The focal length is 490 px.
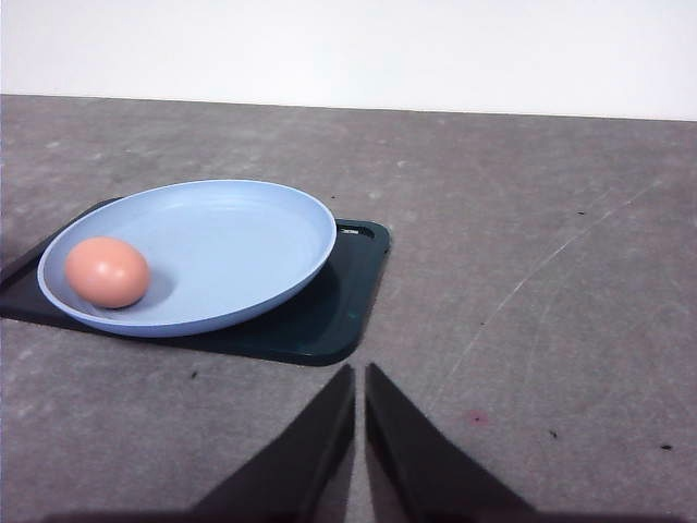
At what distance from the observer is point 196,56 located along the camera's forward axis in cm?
71.6

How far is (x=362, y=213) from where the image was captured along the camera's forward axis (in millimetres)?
448

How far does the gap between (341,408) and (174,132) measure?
0.619 metres

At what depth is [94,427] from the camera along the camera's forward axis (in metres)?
0.255

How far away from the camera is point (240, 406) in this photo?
26.5 cm

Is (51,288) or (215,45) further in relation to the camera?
(215,45)

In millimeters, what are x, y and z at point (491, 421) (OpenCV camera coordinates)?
(69, 83, 255)

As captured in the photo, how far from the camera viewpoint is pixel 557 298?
33.9 centimetres

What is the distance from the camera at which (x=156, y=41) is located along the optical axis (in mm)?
714

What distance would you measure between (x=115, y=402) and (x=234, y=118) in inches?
19.66

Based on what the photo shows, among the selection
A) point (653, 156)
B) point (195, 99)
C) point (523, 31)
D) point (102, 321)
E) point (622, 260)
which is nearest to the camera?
point (102, 321)

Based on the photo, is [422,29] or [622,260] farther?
[422,29]

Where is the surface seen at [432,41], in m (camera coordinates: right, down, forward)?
(0.099, -0.288, 0.653)

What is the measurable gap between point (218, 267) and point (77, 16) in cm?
58.7

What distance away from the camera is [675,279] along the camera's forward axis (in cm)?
35.6

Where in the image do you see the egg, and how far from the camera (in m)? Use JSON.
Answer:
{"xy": [107, 271], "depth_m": 0.298}

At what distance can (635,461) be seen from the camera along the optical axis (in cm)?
23.4

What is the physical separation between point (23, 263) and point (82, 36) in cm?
51.4
